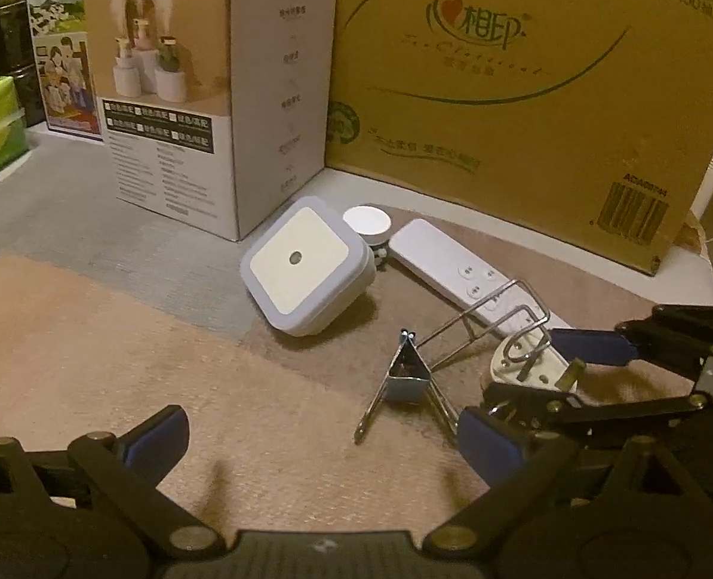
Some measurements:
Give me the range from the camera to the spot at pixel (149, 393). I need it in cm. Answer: 20.4 cm
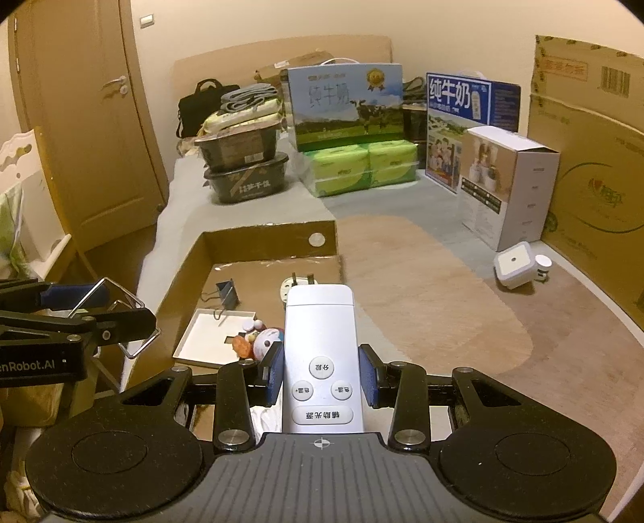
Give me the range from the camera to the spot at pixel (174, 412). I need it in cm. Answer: 6.2 cm
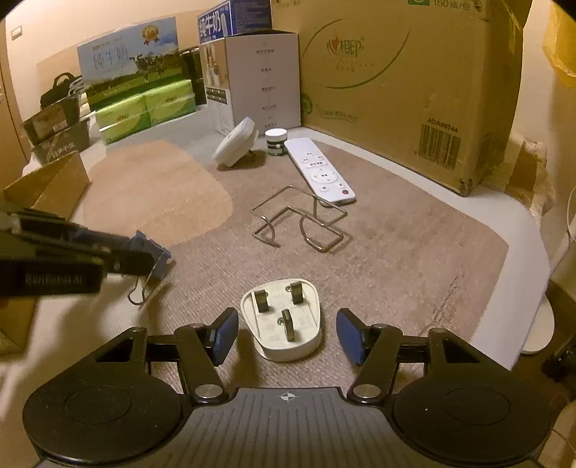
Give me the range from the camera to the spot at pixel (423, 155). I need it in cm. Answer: 29.6 cm
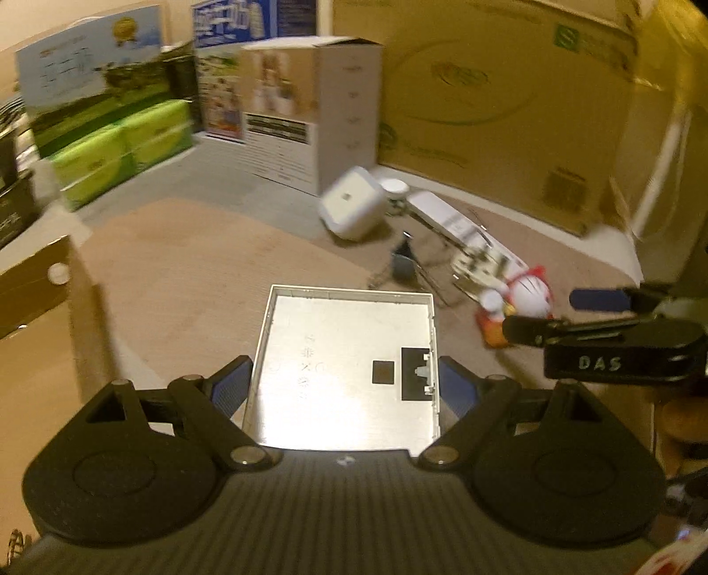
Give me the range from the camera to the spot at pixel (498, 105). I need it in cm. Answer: 31.7 cm
